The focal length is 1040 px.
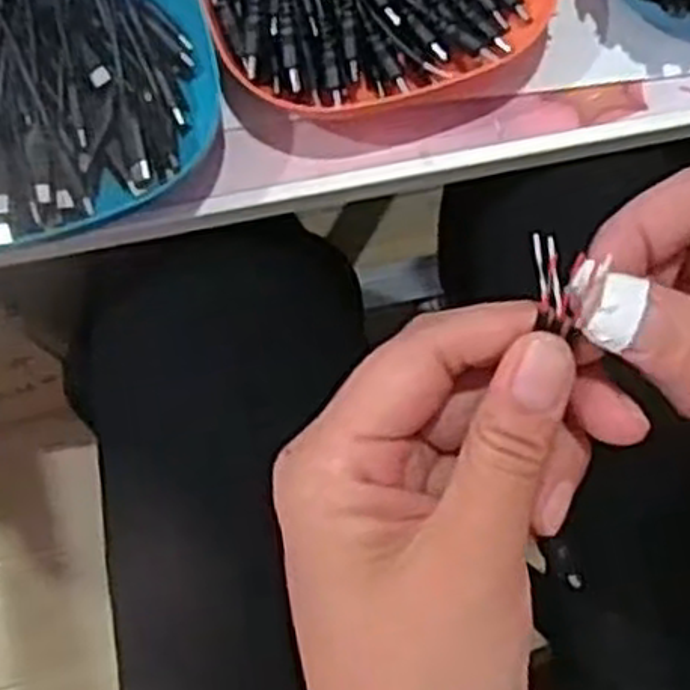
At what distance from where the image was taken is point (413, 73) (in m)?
0.40

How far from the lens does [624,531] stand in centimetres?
43.6

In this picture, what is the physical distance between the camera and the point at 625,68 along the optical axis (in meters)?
0.41

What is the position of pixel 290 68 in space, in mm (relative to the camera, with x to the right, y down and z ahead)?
(-21, -105, 390)

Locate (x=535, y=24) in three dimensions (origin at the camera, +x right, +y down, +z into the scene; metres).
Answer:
(0.076, -0.128, 0.401)

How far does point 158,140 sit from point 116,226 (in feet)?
0.12

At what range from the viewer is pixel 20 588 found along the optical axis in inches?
36.86

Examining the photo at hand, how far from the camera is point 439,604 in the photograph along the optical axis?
242mm

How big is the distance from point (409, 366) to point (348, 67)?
18.6cm

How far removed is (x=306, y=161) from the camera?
412mm

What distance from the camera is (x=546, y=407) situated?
246mm

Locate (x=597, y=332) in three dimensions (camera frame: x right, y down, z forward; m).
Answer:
(0.059, -0.003, 0.237)

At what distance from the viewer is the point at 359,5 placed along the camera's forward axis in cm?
39.6

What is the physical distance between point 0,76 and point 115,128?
0.04 m

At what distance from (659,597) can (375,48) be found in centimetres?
25.0

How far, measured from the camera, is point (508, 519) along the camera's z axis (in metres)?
0.24

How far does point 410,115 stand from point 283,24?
2.35 inches
